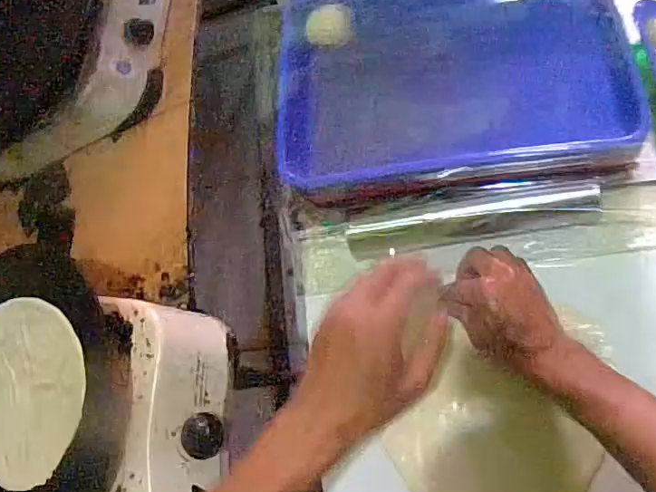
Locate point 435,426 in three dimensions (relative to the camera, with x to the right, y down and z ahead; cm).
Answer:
(10.2, 17.2, 50.6)

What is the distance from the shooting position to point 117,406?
1.778 feet

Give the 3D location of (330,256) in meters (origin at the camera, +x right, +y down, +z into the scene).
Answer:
(0.003, 0.010, 0.572)

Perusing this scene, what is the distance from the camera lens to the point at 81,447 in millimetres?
537

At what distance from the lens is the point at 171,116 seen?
29.61 inches

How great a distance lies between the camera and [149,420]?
1.739 feet

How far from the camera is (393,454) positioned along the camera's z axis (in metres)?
0.513

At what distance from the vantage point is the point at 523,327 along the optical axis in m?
0.431

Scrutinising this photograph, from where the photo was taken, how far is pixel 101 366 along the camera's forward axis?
0.563m

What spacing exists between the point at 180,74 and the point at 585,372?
0.657 meters

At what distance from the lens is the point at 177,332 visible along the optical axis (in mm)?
567

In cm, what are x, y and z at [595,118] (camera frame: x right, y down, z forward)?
(26.7, -14.0, 51.6)

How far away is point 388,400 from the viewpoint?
36.1cm
